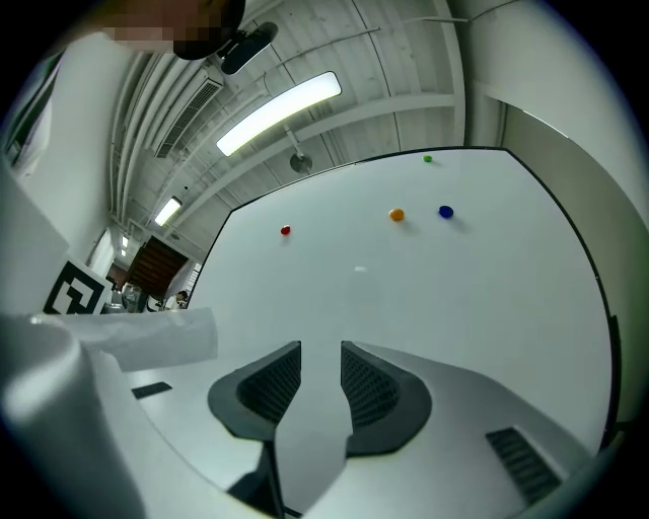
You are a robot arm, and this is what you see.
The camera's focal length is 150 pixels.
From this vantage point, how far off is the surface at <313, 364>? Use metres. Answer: 0.211 metres
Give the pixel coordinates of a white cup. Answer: no white cup in view
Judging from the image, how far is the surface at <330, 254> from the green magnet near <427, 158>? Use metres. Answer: 0.397 metres
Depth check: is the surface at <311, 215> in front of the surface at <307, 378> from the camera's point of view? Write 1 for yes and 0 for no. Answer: 0
